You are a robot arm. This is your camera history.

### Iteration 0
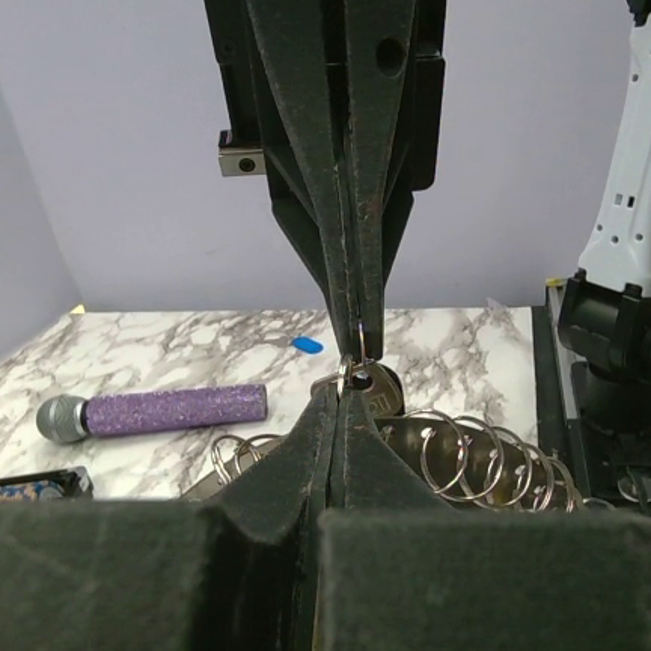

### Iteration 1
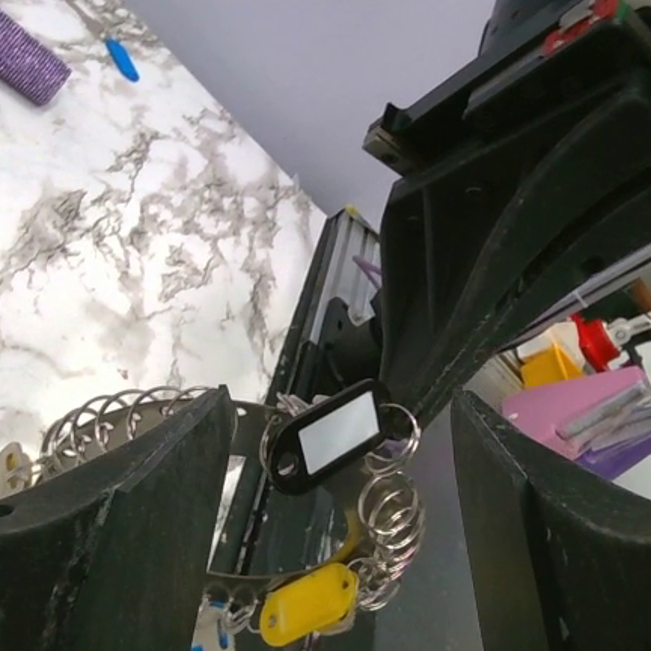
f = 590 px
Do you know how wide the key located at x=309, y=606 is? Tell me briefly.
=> 22 millimetres
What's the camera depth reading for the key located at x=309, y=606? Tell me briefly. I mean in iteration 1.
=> 229 millimetres, roughly.
